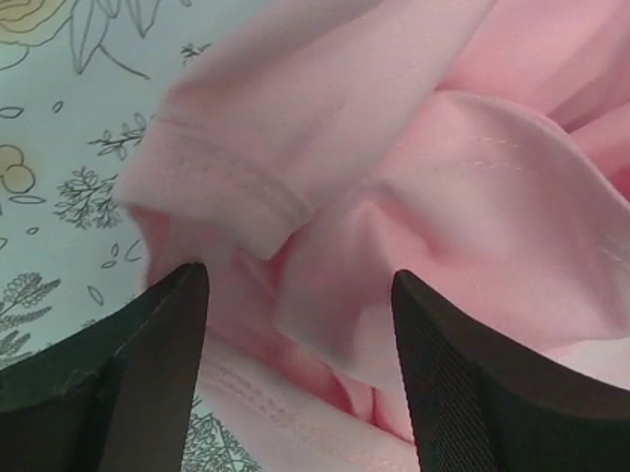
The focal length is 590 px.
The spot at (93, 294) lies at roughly 17 cm from the camera.
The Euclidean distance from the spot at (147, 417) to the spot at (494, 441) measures 6 cm.
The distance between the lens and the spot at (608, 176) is 14 cm.
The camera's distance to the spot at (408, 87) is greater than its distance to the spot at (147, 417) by 3 cm.
